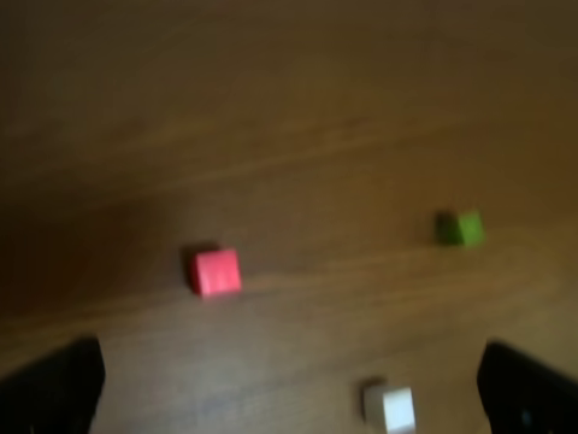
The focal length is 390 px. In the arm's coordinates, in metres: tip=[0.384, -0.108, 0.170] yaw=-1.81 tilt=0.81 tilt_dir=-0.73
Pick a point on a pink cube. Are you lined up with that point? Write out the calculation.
Pink cube: at (216, 271)
Spot straight below the gripper: (179, 325)
Gap right in the picture ≈ 0.016 m
Gap up in the picture ≈ 0.035 m
Picture right, in the arm's axes = (cos(yaw), sin(yaw)) = (cos(-1.81), sin(-1.81)) = (-0.237, -0.972)
Picture up, in the arm's axes = (-sin(yaw), cos(yaw)) = (0.972, -0.237)
Move = gap right * picture right + gap up * picture up = 0.016 * (-0.237, -0.972) + 0.035 * (0.972, -0.237) = (0.030, -0.024) m
New position = tip + move = (0.384, -0.108) + (0.030, -0.024) = (0.414, -0.132) m
Length of the move = sqrt(0.030^2 + (-0.024)^2) = 0.038 m
Lined up (within 0.02 m)? 0.038 >= 0.02, so no
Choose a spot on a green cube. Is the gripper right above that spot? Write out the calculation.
Green cube: at (461, 227)
Spot straight below the gripper: (179, 325)
Gap right in the picture ≈ 0.234 m
Gap up in the picture ≈ 0.088 m
Picture right, in the arm's axes = (cos(yaw), sin(yaw)) = (cos(-1.81), sin(-1.81)) = (-0.237, -0.972)
Picture up, in the arm's axes = (-sin(yaw), cos(yaw)) = (0.972, -0.237)
Move = gap right * picture right + gap up * picture up = 0.234 * (-0.237, -0.972) + 0.088 * (0.972, -0.237) = (0.030, -0.248) m
New position = tip + move = (0.384, -0.108) + (0.030, -0.248) = (0.414, -0.356) m
Length of the move = sqrt(0.030^2 + (-0.248)^2) = 0.250 m
Lined up (within 0.02 m)? 0.250 >= 0.02, so no
